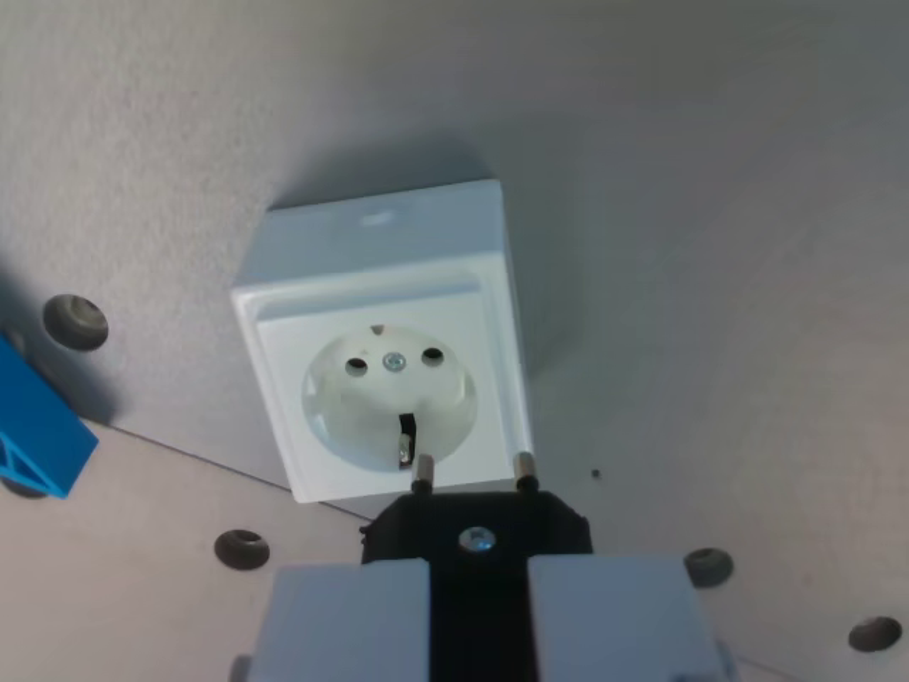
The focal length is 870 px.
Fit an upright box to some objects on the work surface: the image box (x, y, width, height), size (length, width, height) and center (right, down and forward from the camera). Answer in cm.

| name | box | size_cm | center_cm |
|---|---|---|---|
| white power socket | [232, 180, 301, 323] | [5.9, 5.9, 5.0] | [-1.4, -0.2, 21.6] |

